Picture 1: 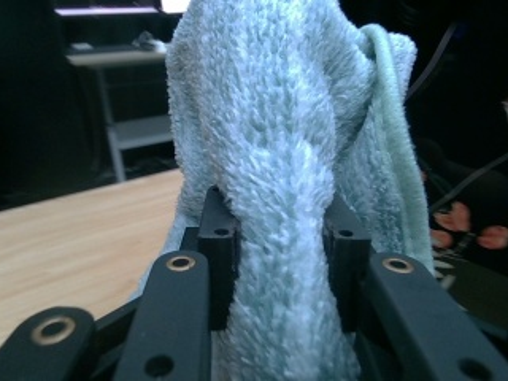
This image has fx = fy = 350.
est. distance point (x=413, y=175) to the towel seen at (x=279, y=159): 40 mm.
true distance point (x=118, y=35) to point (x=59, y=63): 403 mm.
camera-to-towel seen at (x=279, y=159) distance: 84 mm.
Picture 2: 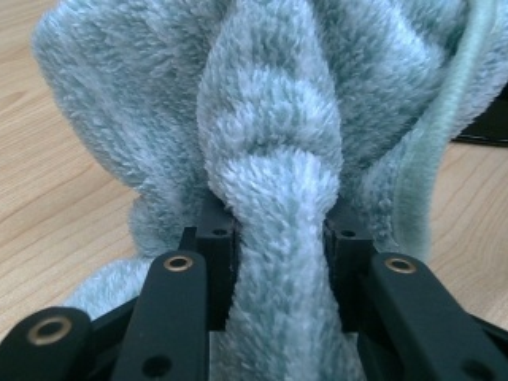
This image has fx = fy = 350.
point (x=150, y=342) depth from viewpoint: 50 mm.
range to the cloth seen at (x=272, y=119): 78 mm.
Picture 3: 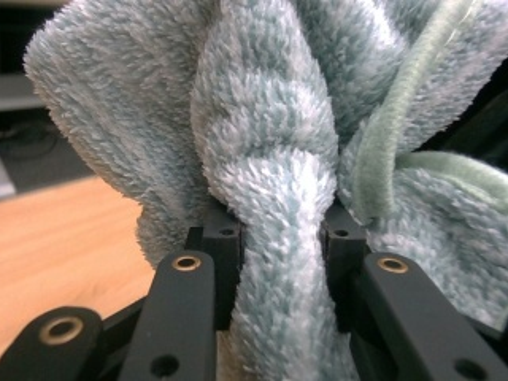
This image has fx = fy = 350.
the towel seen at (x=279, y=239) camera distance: 79 mm.
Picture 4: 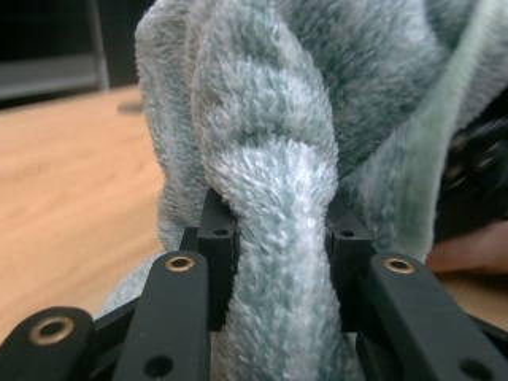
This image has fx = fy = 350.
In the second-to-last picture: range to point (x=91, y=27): 82 mm.
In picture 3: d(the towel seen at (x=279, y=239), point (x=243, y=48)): 44 mm.
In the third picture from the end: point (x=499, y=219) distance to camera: 150 mm.
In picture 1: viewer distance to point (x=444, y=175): 265 mm.
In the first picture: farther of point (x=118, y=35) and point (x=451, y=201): Point (x=118, y=35).
